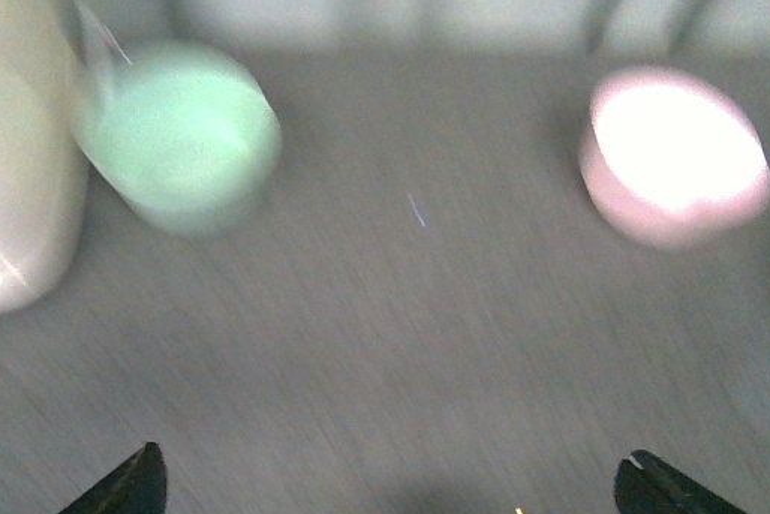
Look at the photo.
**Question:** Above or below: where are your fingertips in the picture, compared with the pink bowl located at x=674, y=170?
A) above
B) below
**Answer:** B) below

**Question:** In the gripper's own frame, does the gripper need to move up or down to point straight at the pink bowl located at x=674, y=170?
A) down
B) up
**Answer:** A) down

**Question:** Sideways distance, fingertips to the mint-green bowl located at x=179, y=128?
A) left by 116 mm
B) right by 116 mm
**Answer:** A) left by 116 mm

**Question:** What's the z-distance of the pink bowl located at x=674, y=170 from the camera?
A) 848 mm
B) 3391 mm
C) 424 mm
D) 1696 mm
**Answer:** C) 424 mm

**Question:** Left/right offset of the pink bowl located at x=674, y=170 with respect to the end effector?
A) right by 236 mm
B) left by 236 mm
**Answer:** A) right by 236 mm

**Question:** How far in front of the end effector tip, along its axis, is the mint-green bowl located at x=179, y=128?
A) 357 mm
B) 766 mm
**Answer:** A) 357 mm

